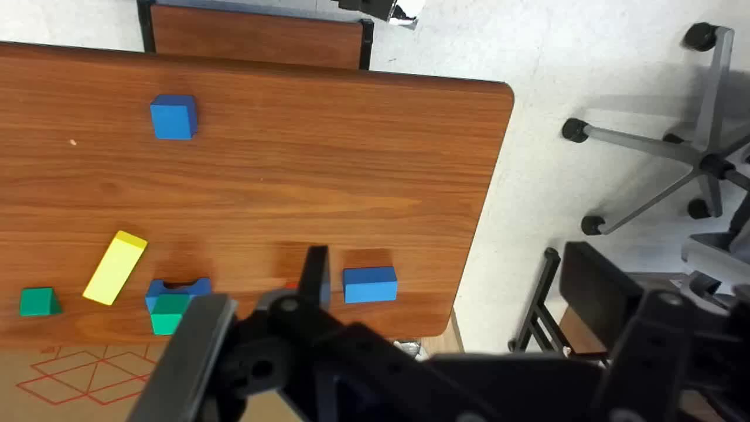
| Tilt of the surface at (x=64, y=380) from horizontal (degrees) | 76 |
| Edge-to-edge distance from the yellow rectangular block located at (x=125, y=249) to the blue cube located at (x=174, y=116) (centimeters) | 12.8 |
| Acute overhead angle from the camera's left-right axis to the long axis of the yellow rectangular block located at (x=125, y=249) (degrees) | 52 |
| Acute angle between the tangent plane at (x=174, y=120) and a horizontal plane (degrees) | 2 |
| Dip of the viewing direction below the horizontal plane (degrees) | 56 |
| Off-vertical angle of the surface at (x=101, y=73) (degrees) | 90 |
